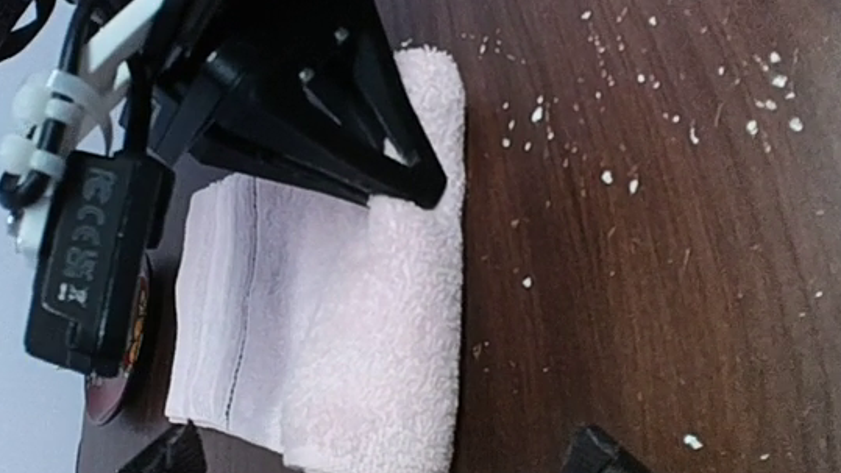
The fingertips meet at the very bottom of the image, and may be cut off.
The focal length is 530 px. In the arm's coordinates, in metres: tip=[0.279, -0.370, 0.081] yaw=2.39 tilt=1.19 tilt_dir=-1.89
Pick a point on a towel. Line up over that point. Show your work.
Towel: pixel (322, 303)
Where the gripper would land: (549, 462)
Gap right in the picture ≈ -0.056 m
Gap up in the picture ≈ 0.054 m
Picture right, in the arm's axes = (cos(yaw), sin(yaw)) = (cos(2.39), sin(2.39)) = (-0.731, 0.683)
Picture up, in the arm's axes = (-sin(yaw), cos(yaw)) = (-0.683, -0.731)
Move = gap right × picture right + gap up × picture up = -0.056 × (-0.731, 0.683) + 0.054 × (-0.683, -0.731) = (0.004, -0.078) m
New position = tip + move = (0.279, -0.370) + (0.004, -0.078) = (0.283, -0.448) m
Length of the move = √(0.004² + (-0.078)²) = 0.078 m
Lined up already (within 0.02 m)? 0.078 ≥ 0.02, so no
